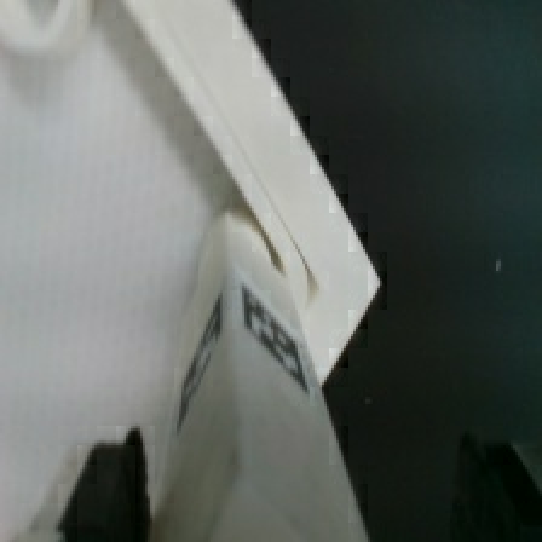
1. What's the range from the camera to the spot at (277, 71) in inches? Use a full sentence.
The photo places the spot at (277, 71) at a depth of 7.0 inches.
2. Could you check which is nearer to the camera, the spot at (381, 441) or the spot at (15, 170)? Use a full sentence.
Of the spot at (381, 441) and the spot at (15, 170), the lower depth value goes to the spot at (15, 170).
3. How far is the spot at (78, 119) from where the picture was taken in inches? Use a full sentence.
The spot at (78, 119) sits 6.6 inches from the camera.
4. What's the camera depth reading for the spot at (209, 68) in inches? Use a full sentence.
The spot at (209, 68) appears at a camera distance of 5.8 inches.
